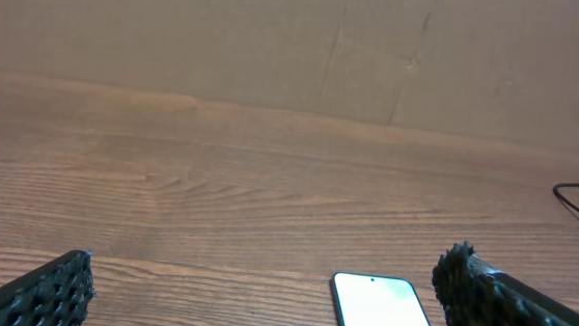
How far is the phone laterally from where the fingertips are?
A: right 4.1 inches
B: left 4.1 inches
A
Am I supposed to move up or down in my camera frame to point at the phone?
A: down
B: up
A
From the fingertips, how far forward (along the gripper axis) is the phone?
A: 8.9 inches
B: 4.7 inches
B
